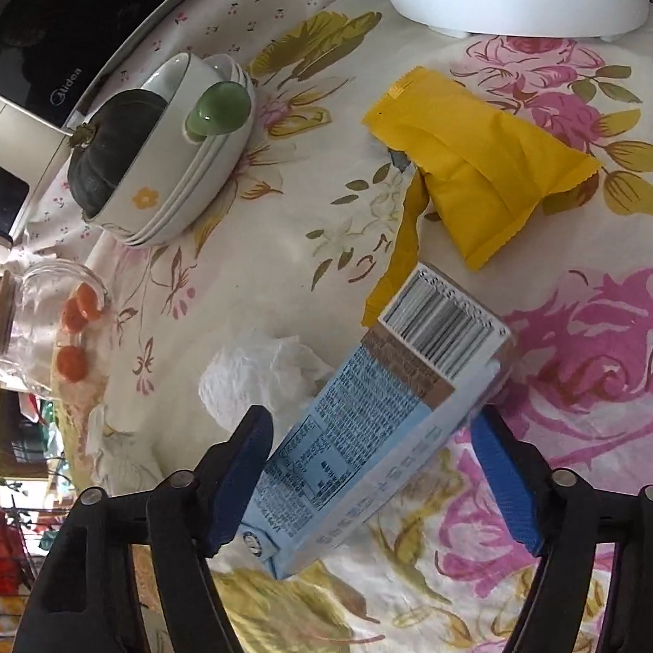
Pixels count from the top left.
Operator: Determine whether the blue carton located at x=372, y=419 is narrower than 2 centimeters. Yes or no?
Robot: no
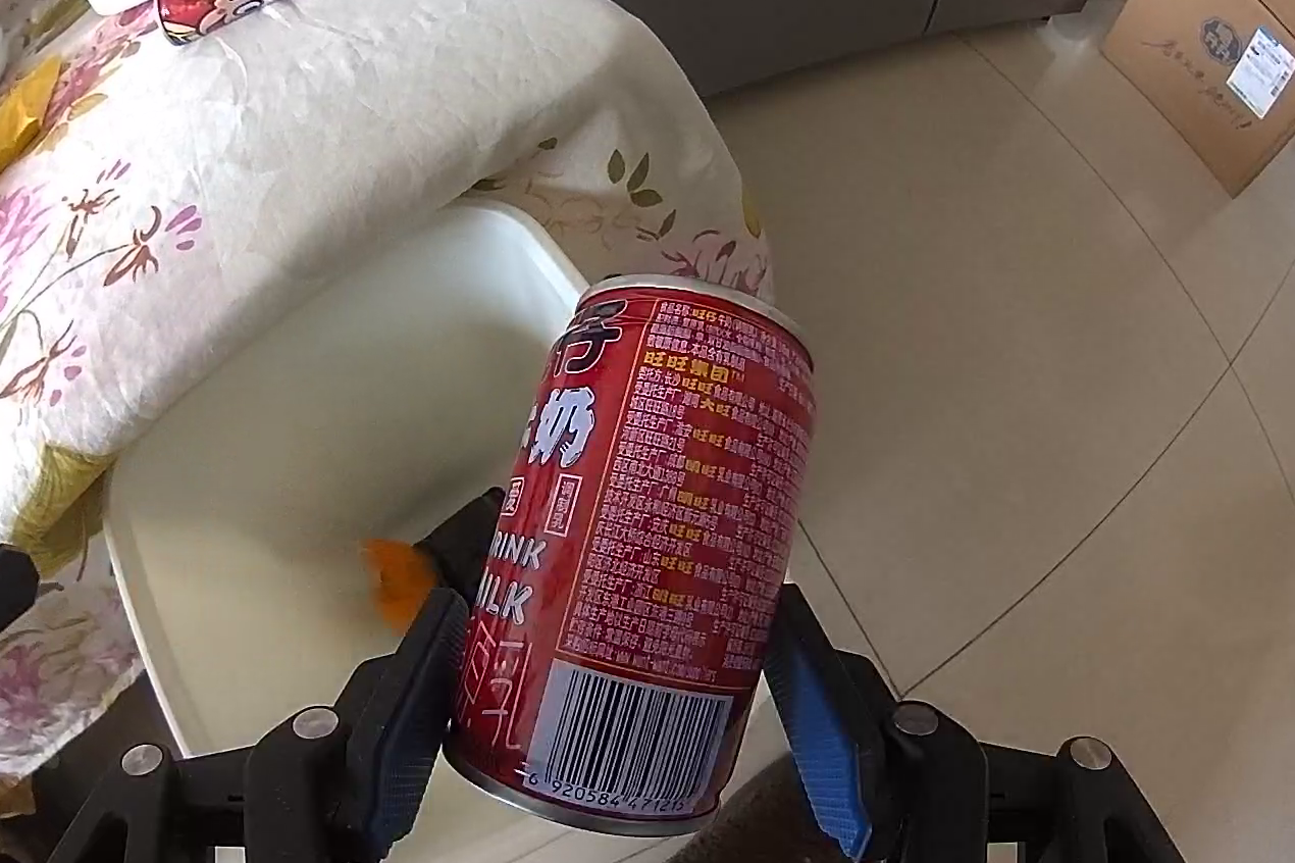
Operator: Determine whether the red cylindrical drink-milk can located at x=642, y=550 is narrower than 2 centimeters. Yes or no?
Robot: no
